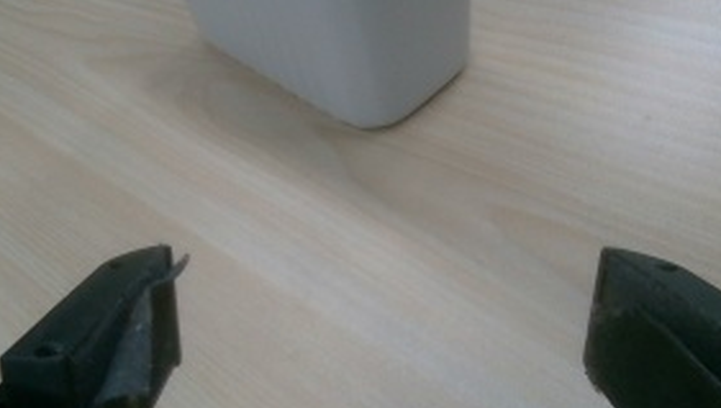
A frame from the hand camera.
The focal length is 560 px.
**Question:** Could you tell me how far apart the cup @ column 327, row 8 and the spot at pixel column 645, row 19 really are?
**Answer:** 148 mm

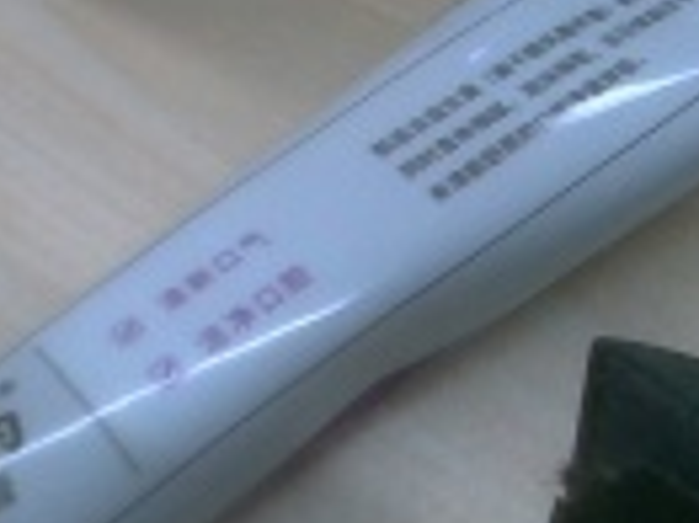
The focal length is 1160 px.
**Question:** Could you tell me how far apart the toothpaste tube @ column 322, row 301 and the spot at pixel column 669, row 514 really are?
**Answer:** 47 mm

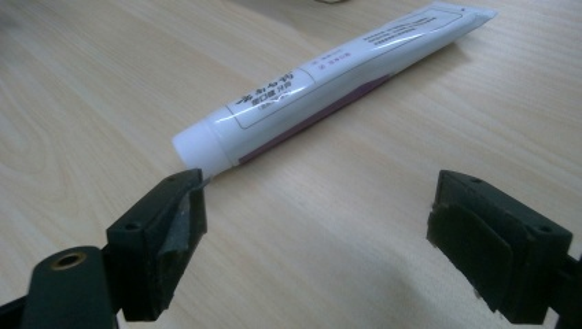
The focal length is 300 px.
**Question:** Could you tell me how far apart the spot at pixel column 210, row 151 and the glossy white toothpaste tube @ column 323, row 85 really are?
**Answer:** 66 mm

